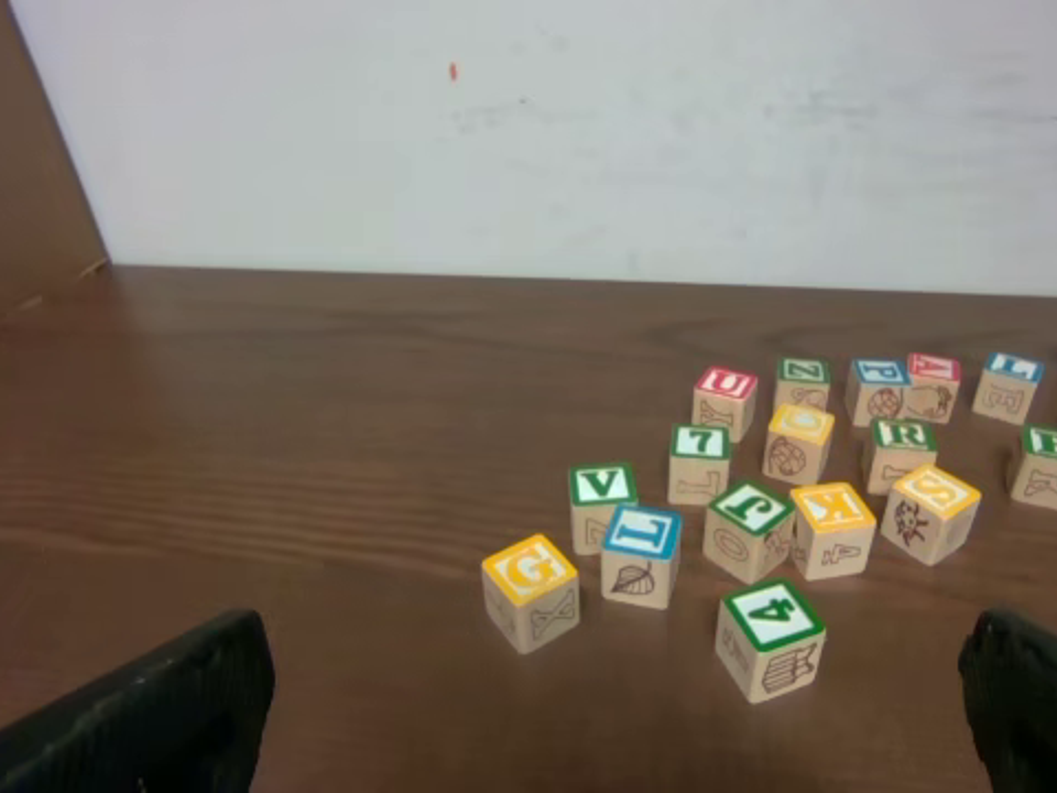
**Question:** the blue-lettered cube near column 646, row 529 how wide
(in centimeters)
**Answer:** 3.3

**Question:** How far should the jaws open to grab the block near column 769, row 639? (in centimeters)
**Answer:** 4.2

**Question:** Say how far the blue-lettered cube near column 646, row 529 is from the block near column 769, row 639. (in centimeters)
**Answer:** 7.2

